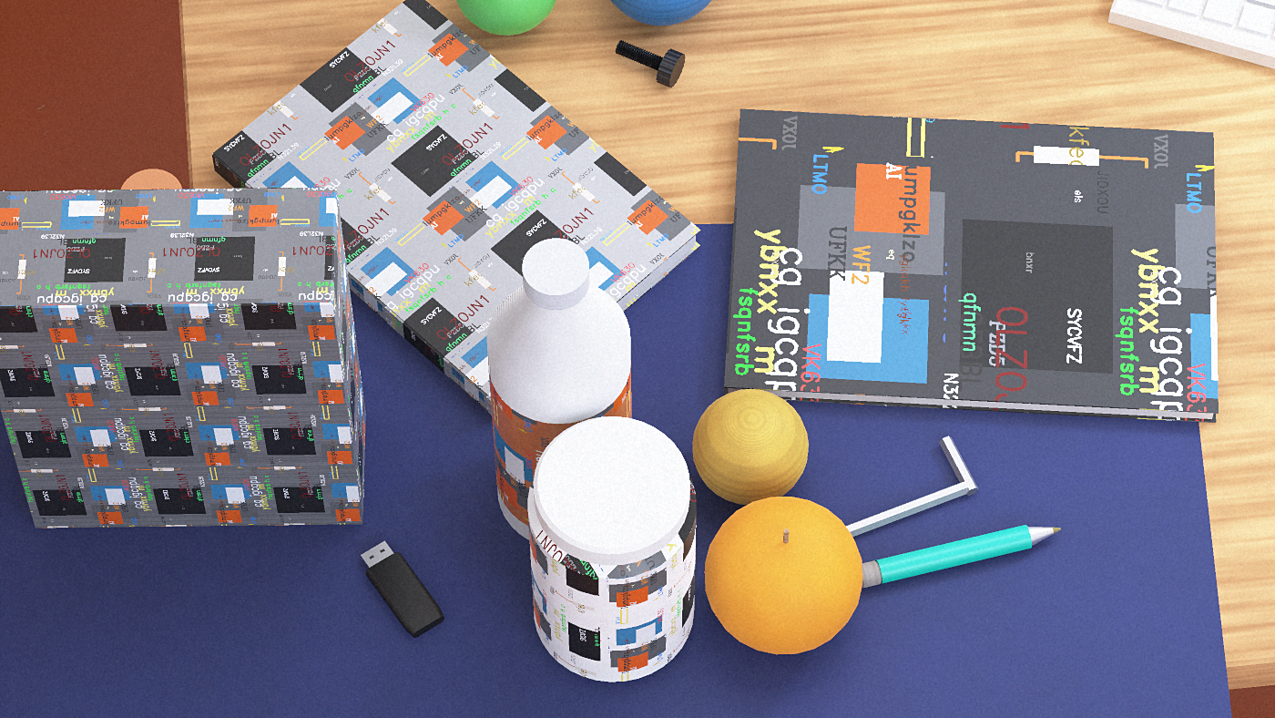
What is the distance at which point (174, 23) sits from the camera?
2.919m

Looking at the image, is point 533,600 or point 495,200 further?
point 495,200

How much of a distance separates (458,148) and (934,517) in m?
0.316

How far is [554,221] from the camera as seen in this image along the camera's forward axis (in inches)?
76.72

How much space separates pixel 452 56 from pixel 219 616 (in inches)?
13.21

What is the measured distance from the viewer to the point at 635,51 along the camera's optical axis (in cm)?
200.6

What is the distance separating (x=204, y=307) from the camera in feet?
5.576

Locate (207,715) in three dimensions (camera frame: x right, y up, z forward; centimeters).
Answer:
(-20.5, -17.0, 182.6)

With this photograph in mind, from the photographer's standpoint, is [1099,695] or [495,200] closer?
[1099,695]

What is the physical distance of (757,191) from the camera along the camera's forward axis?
6.443 feet

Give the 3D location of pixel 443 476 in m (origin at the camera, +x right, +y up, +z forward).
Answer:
(-0.096, -0.058, 1.892)

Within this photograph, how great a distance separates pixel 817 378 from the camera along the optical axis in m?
1.908

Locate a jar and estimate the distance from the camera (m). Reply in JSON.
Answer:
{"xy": [612, 548], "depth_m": 1.721}

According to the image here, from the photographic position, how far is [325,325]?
1.714 m

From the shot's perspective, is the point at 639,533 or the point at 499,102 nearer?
the point at 639,533

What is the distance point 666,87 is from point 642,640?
0.348 m

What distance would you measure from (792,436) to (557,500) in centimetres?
16.2

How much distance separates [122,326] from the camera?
1713mm
